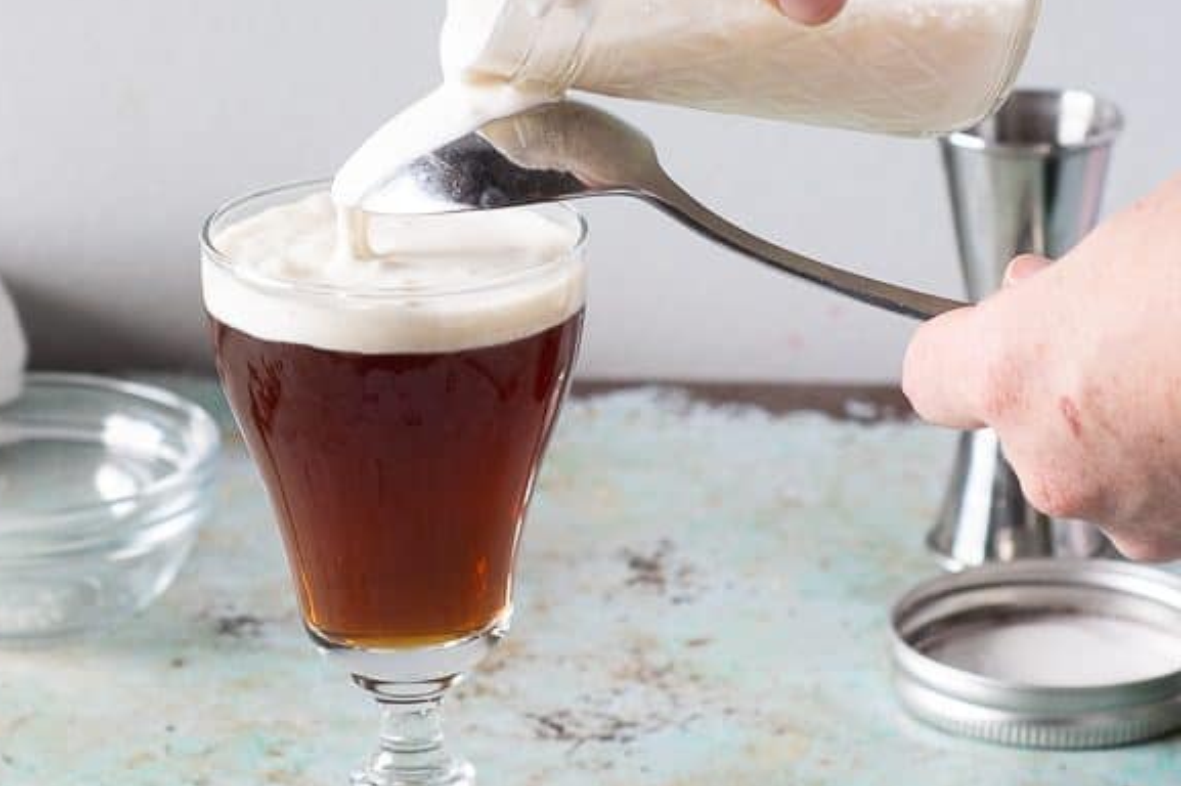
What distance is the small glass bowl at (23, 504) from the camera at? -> ~102.8 cm
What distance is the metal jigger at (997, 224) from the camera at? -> ~96.4 cm
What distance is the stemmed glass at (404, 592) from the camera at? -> ~80.2 cm
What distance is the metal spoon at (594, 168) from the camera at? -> ~78.8 cm
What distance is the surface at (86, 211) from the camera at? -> ~112.8 cm
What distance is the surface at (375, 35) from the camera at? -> ~109.6 cm
